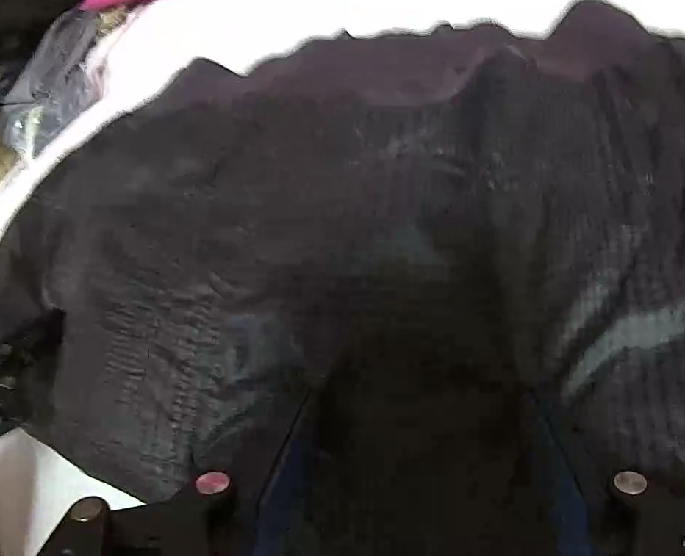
[INFO] 3D distance between the point at 531,57 and the point at 548,62: 9 mm
[INFO] direct distance the point at 504,282–the point at 614,52: 162 mm
[INFO] estimated 3D distance, the point at 278,539 to the point at 208,316: 85 mm
[INFO] farther from viewpoint the point at 531,57 vs the point at 504,282: The point at 531,57
